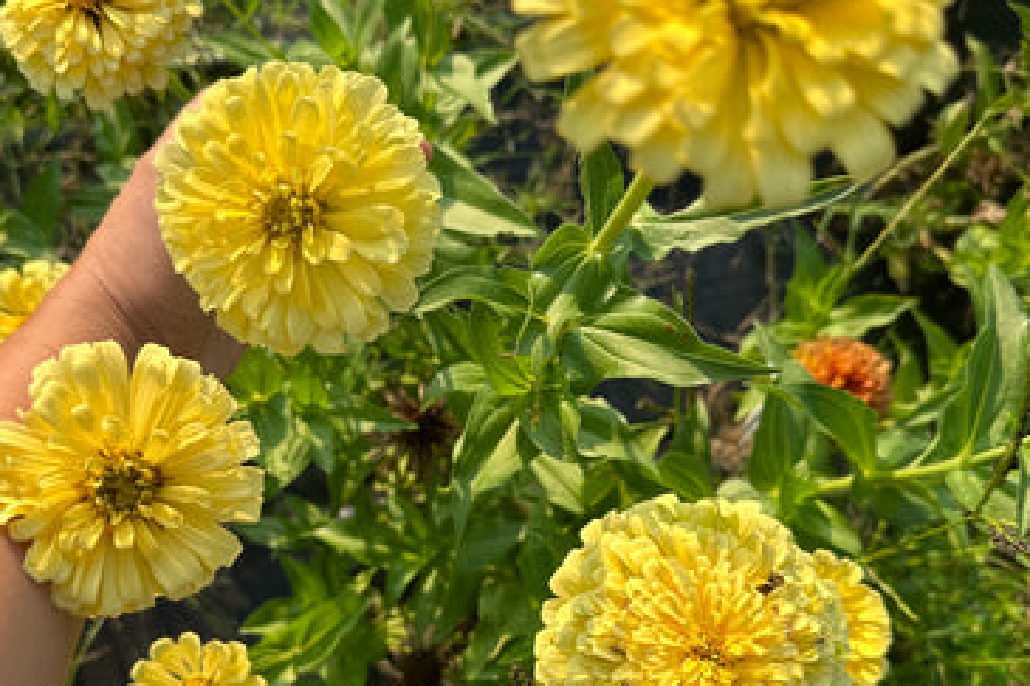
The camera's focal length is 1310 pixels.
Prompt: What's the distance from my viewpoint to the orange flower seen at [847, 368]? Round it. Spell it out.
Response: Twenty inches.

